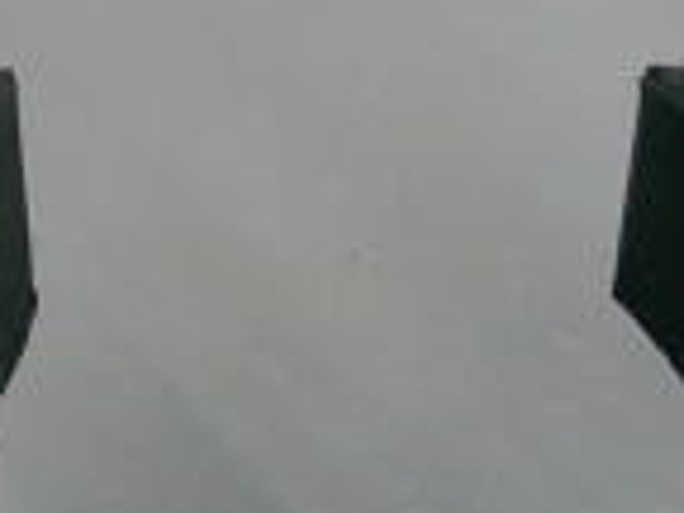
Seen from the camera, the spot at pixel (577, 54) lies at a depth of 0.23 m.
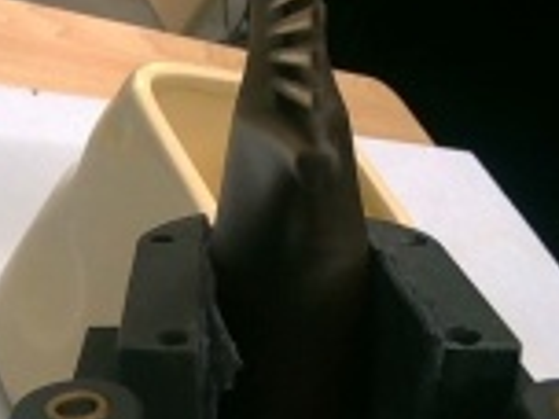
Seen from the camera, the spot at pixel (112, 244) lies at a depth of 0.20 m.
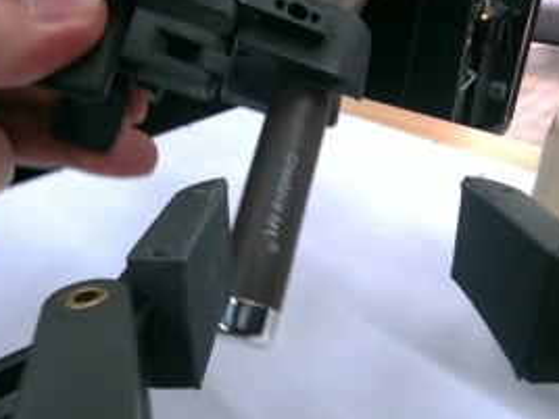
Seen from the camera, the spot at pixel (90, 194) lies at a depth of 0.34 m.
